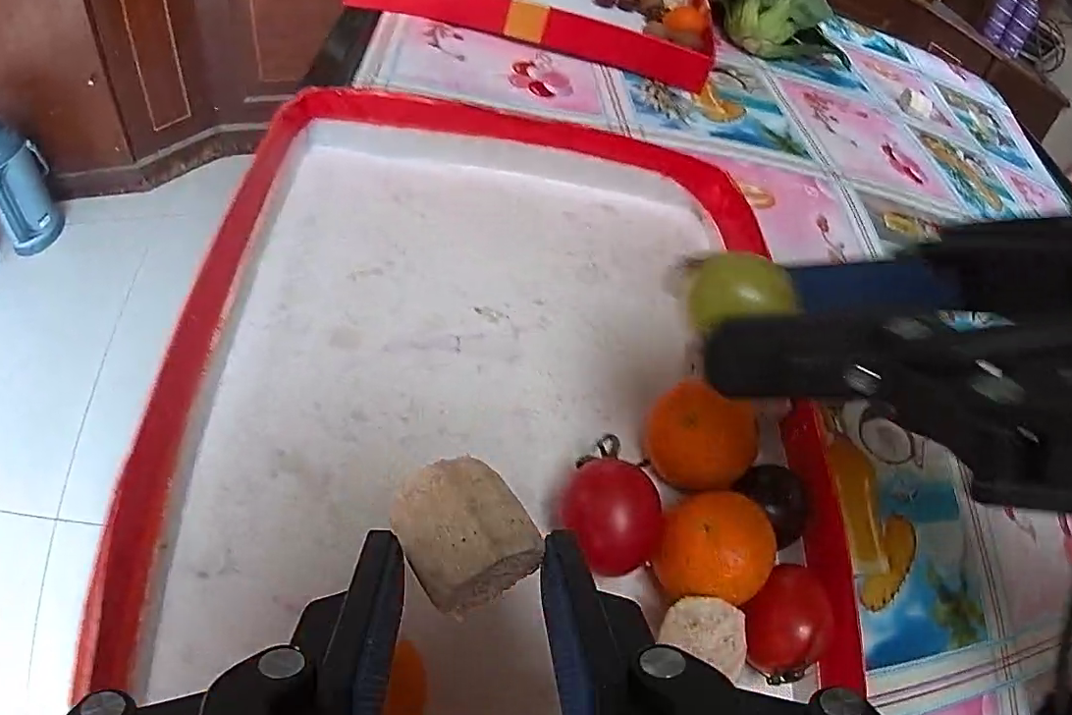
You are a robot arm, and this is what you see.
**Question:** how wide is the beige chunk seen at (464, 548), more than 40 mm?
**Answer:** No.

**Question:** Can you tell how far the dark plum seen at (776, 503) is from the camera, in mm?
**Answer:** Maybe 168 mm.

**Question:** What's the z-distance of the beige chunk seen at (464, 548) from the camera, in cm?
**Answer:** Somewhere near 10.6 cm.

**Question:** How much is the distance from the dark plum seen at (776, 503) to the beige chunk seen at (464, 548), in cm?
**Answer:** Approximately 11.4 cm.

